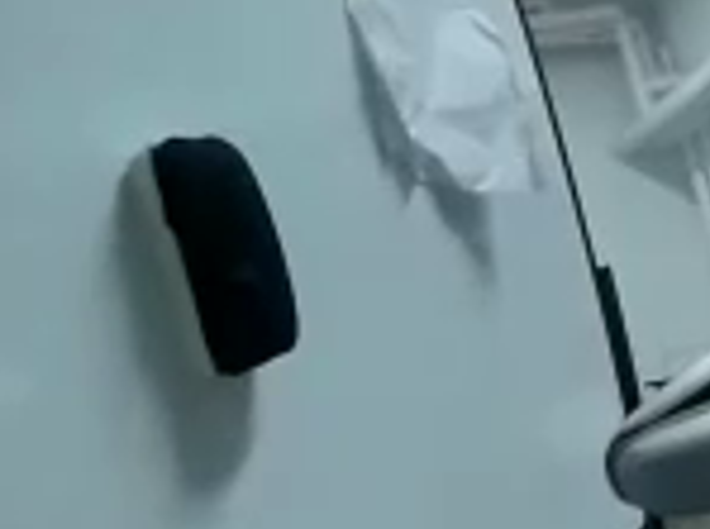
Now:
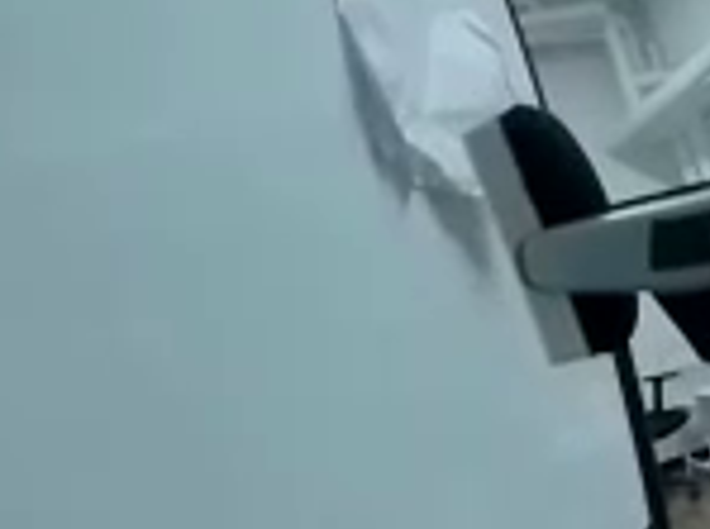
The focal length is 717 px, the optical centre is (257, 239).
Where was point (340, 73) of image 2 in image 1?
[348, 69]
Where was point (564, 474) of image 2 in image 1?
[560, 475]
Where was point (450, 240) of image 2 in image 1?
[452, 236]
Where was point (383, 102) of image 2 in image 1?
[389, 99]
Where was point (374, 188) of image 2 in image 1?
[377, 183]
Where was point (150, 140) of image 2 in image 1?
[151, 124]
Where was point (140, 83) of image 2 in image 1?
[144, 69]
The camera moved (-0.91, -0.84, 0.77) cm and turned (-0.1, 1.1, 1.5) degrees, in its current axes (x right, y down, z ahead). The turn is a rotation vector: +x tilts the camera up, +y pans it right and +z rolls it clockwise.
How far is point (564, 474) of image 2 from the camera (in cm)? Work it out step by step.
Match in image 1: (560, 475)
Lens distortion: too large to triangulate
Estimated depth: about 56.0 cm
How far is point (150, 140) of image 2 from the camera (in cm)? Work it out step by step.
Match in image 1: (151, 124)
Lens distortion: small
Corrected for the turn = (151, 124) rotated by (0.1, -1.1, -1.5) degrees = (134, 125)
Parallax in x = 134 - 150 = -16 px
Pixels from centre = 134 - 257 = -123 px
Depth = (focal length * move right - pixels from centre * move ahead) / parallax = (717 * (-0.91) - (-123) * 0.77) / (-16) = (-652.47 - (-94.71)) / (-16) = -557.76 / (-16) = 34.9 cm
